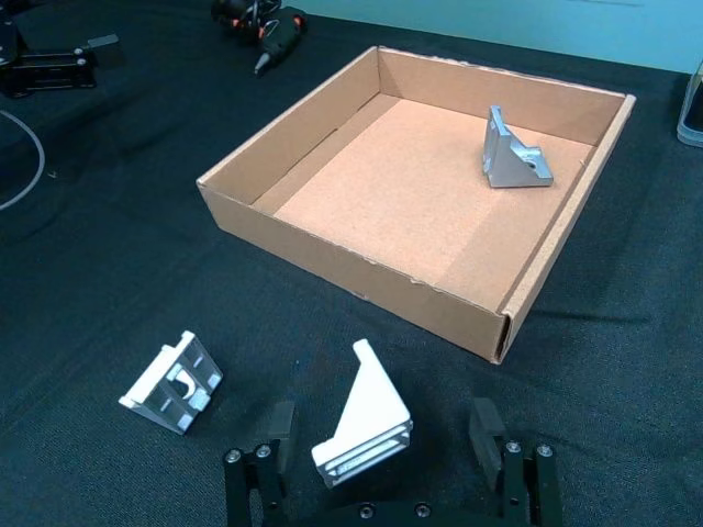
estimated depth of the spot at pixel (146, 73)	47.3cm
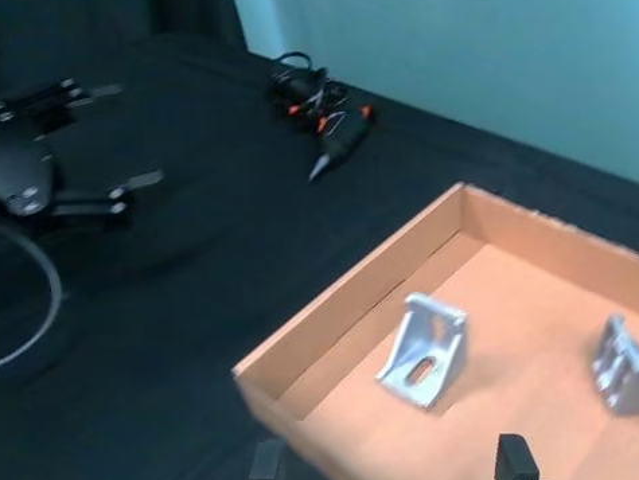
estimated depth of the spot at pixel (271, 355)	27.9cm
